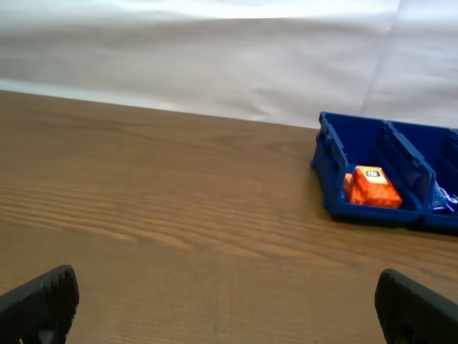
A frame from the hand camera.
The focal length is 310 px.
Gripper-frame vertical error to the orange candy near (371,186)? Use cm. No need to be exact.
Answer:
Move 10 cm down.
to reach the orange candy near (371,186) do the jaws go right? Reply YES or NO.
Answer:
YES.
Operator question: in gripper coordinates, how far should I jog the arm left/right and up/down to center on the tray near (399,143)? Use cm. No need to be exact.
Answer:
You'd move 21 cm to the right and 7 cm down.
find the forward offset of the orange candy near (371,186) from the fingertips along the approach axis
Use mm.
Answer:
262 mm from the fingertips.
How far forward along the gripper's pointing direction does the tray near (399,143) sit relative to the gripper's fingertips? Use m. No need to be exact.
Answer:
Around 0.32 m forward.
